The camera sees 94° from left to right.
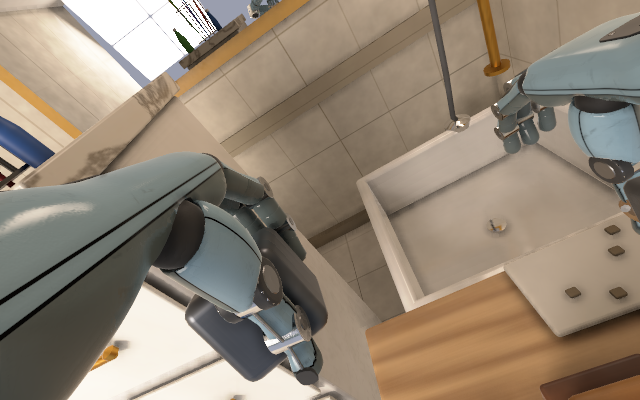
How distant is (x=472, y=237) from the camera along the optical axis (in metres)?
1.205

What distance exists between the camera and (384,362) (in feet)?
1.597

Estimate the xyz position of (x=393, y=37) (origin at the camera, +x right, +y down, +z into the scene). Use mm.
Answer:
(338, -746, 1368)

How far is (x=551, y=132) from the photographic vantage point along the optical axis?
3.930 feet

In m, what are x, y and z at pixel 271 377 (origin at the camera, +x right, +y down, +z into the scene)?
(-0.100, 0.367, 0.617)

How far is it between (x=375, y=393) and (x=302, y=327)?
0.971m

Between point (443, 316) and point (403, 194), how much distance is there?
3.328 ft

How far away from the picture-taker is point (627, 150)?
0.561ft

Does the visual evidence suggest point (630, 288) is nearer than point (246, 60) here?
Yes

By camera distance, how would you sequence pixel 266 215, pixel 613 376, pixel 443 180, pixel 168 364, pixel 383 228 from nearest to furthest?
pixel 266 215 < pixel 613 376 < pixel 168 364 < pixel 383 228 < pixel 443 180

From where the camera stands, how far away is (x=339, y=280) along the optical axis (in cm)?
117.2

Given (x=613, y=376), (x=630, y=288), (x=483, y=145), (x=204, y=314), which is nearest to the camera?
(x=204, y=314)

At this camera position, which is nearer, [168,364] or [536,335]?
[536,335]

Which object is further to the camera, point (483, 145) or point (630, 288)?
point (483, 145)

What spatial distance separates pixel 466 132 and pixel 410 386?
1.141 metres

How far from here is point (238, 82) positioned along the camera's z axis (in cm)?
142.1

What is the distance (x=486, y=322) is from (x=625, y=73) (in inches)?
16.13

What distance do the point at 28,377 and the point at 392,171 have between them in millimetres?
1386

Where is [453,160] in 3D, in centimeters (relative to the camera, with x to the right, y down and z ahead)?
(61.5, -18.2, 137.3)

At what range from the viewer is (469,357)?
430mm

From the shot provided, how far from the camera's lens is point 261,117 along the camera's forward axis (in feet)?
4.976

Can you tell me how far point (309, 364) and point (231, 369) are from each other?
52.4cm

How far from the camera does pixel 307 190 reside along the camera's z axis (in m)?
1.826
